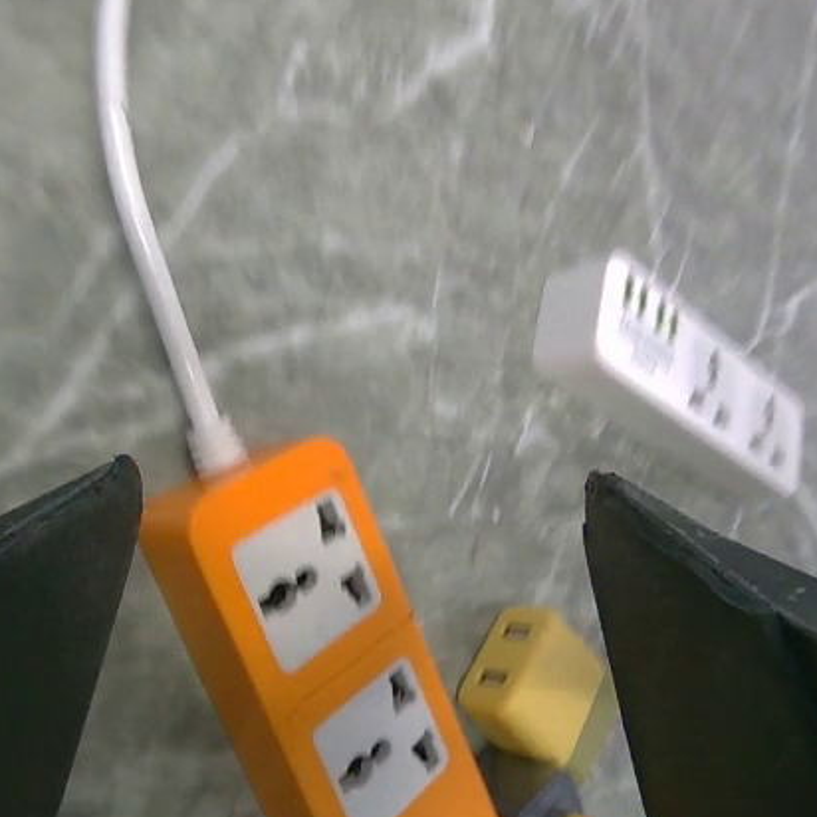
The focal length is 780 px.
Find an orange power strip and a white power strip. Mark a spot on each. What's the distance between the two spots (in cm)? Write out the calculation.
Orange power strip: at (334, 675), depth ≈ 19.2 cm
White power strip: at (669, 369), depth ≈ 30.7 cm
Offset in the image plane ≈ 14.7 cm
Depth offset = 30.7 − 19.2 = 11.5 cm
Distance = √(offset in the image plane² + depth offset²) = √(14.7² + 11.5²) = 18.7 cm
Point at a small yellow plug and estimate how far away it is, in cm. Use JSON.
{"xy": [536, 675], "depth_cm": 24.6}
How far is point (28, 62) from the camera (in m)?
0.197
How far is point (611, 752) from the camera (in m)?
0.300
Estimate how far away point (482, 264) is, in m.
0.293
